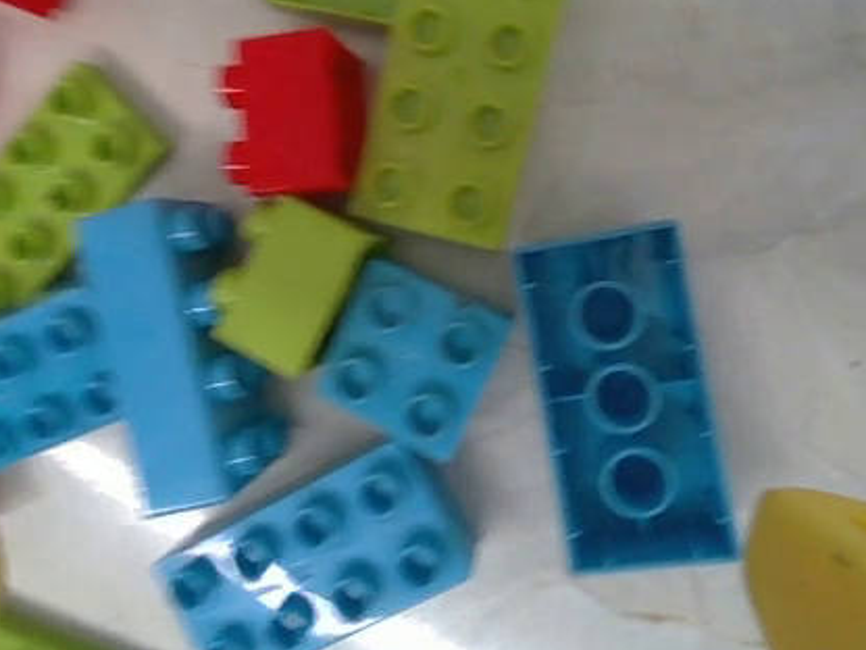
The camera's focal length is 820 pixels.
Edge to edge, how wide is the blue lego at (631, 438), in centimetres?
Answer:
3.0 cm.
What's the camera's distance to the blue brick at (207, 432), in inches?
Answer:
6.4 in.
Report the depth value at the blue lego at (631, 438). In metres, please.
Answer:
0.156 m.
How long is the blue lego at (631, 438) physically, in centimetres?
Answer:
6.3 cm.
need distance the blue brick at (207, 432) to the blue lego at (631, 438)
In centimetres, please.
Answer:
8.3 cm.
